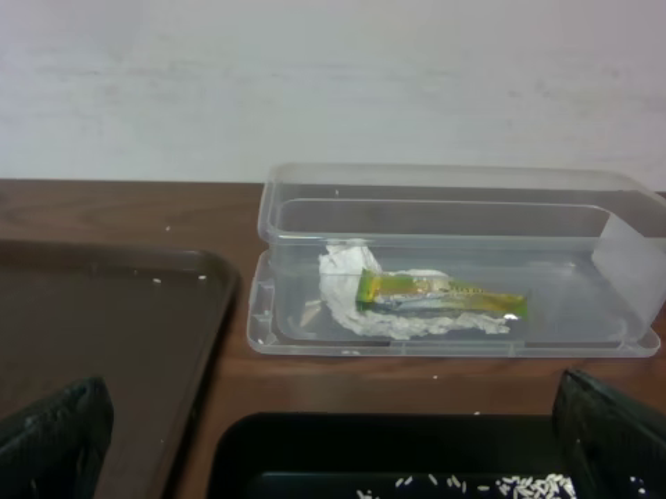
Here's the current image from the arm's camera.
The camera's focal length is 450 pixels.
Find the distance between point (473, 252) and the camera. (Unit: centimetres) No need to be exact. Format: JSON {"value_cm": 30}
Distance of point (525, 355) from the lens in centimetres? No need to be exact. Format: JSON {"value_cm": 35}
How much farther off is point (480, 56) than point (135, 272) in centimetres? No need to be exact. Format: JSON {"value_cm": 12}
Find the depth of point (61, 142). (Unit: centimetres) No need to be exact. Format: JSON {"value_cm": 56}
